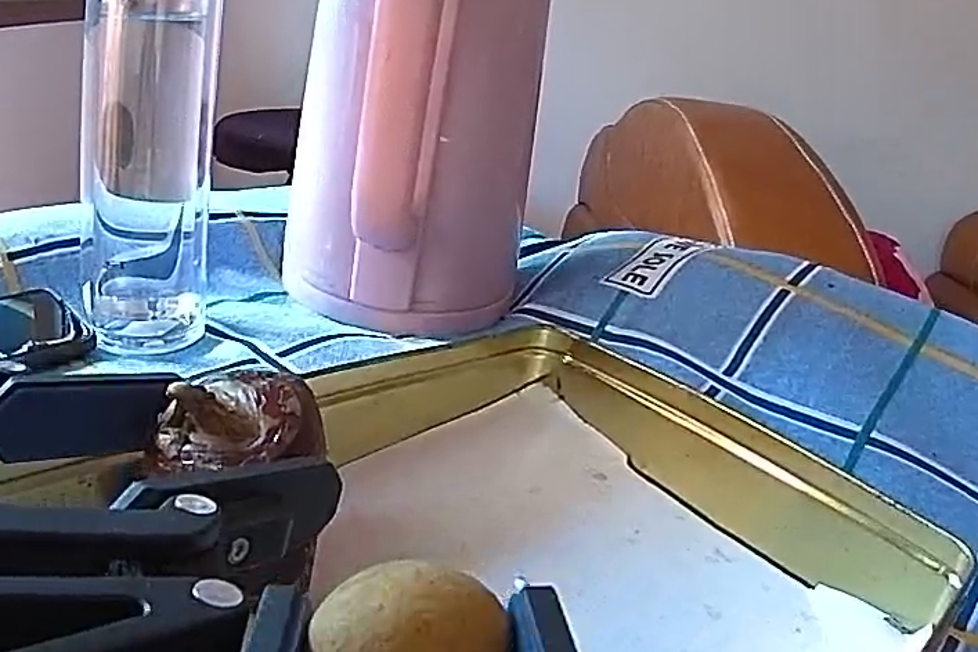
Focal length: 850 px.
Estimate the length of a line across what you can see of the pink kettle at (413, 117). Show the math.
Actual span ≈ 12.5 cm
Edges: (303, 104), (533, 133)
Span in the image = sqrt((533 - 303)^2 + (133 - 104)^2) = 232 px
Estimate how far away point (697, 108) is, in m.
1.425
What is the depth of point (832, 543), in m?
0.262
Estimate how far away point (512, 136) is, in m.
0.435
